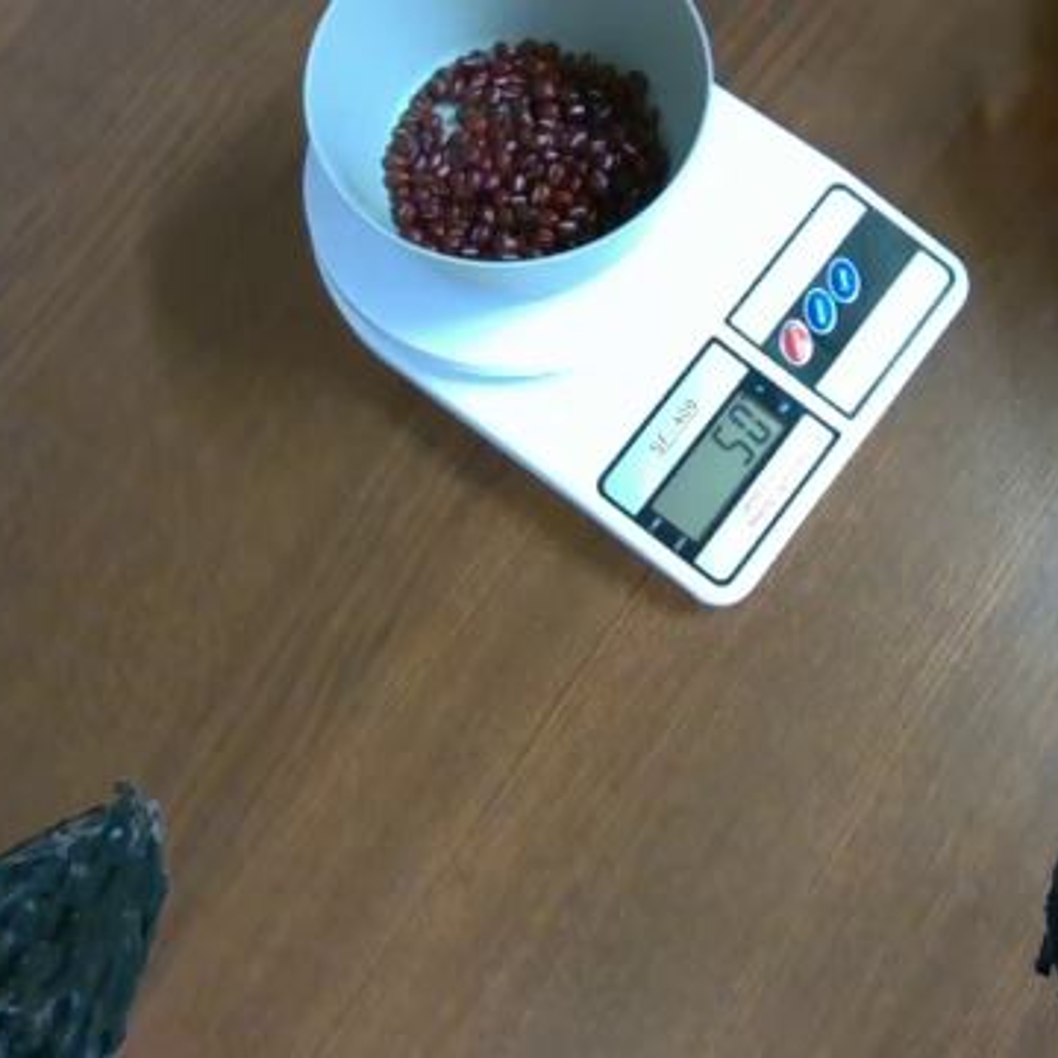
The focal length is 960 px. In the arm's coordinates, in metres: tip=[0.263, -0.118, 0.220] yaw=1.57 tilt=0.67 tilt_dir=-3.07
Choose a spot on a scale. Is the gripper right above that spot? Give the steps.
Scale: pixel (683, 386)
Going straight down, the gripper lands at: (653, 779)
Error right in the image ≈ 0.010 m
Error up in the image ≈ 0.131 m
Image right, in the arm's axes = (cos(yaw), sin(yaw)) = (cos(1.57), sin(1.57)) = (0.001, 1.000)
Image up, in the arm's axes = (-sin(yaw), cos(yaw)) = (-1.000, 0.001)
Move = error right * image right + error up * image up = 0.010 * (0.001, 1.000) + 0.131 * (-1.000, 0.001) = (-0.131, 0.010) m
Goal = tip + move = (0.263, -0.118) + (-0.131, 0.010) = (0.132, -0.108) m
Length of the move = sqrt((-0.131)^2 + 0.010^2) = 0.131 m
Lined up (within 0.02 m)? 0.131 >= 0.02, so no
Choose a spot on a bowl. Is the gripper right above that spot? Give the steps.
Bowl: pixel (389, 42)
Going straight down, the gripper lands at: (653, 779)
Error right in the image ≈ -0.085 m
Error up in the image ≈ 0.232 m
Image right, in the arm's axes = (cos(yaw), sin(yaw)) = (cos(1.57), sin(1.57)) = (0.001, 1.000)
Image up, in the arm's axes = (-sin(yaw), cos(yaw)) = (-1.000, 0.001)
Move = error right * image right + error up * image up = -0.085 * (0.001, 1.000) + 0.232 * (-1.000, 0.001) = (-0.232, -0.085) m
Goal = tip + move = (0.263, -0.118) + (-0.232, -0.085) = (0.031, -0.203) m
Length of the move = sqrt((-0.232)^2 + (-0.085)^2) = 0.247 m
Lined up (within 0.02 m)? 0.247 >= 0.02, so no
